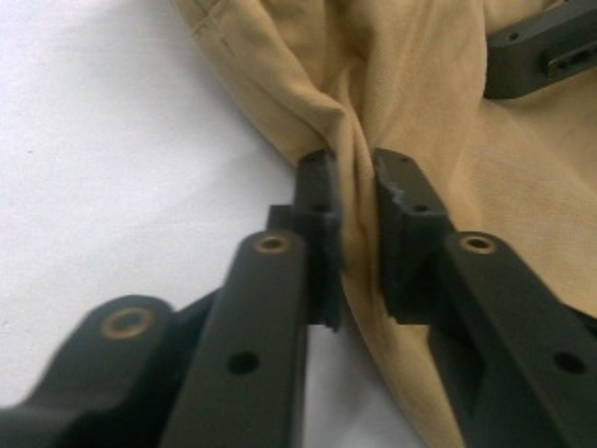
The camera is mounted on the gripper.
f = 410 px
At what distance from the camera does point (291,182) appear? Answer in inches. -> Point (291,182) sits 4.2 inches from the camera.
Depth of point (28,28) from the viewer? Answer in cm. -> Along the camera's viewing axis, point (28,28) is 10.7 centimetres out.
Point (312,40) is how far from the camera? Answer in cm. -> Point (312,40) is at a depth of 10.7 centimetres.
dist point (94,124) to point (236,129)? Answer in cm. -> The distance of point (94,124) from point (236,129) is about 3.5 centimetres.
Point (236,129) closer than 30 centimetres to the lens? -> Yes
